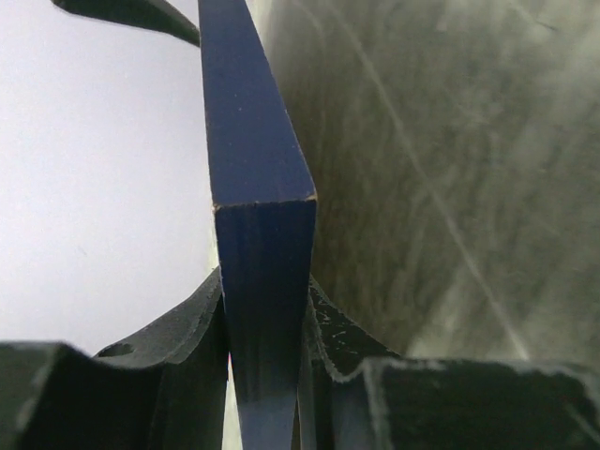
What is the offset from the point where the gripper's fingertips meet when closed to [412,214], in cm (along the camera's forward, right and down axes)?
(5.1, 6.7, -2.4)

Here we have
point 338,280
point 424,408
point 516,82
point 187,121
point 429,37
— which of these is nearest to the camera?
point 424,408

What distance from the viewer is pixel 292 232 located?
0.08 metres

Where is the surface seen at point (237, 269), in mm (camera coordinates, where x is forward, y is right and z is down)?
(87, -13, 10)

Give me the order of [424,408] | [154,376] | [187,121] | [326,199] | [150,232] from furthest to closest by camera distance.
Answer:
[150,232]
[187,121]
[326,199]
[154,376]
[424,408]

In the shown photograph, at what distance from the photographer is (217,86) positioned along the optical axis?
4.34 inches

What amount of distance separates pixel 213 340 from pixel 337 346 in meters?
0.03

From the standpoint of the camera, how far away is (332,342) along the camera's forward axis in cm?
8.0

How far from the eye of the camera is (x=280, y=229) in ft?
0.27

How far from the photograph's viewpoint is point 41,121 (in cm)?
55.8

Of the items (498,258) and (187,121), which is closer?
(498,258)

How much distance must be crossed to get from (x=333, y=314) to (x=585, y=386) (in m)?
0.07

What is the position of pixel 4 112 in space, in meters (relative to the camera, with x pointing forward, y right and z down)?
(0.538, -0.408, -0.155)

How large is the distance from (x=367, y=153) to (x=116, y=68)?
46.6 centimetres

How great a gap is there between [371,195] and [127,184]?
20.36 inches

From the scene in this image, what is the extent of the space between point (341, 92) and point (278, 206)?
0.22m

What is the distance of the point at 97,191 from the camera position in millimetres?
633

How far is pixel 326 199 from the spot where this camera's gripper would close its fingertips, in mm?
150

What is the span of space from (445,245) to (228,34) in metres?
0.12

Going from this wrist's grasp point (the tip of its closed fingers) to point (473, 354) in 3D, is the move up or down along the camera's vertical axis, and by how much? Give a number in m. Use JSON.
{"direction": "down", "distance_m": 0.032}

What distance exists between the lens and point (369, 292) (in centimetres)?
23.1

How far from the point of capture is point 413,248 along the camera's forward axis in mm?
199

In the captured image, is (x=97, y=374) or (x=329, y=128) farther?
(x=329, y=128)

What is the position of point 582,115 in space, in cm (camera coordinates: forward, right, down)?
(12.7, 8.7, -3.4)

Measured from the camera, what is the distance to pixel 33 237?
635 mm

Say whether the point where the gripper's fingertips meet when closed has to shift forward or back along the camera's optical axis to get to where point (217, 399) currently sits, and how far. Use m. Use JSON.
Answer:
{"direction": "back", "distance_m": 0.050}
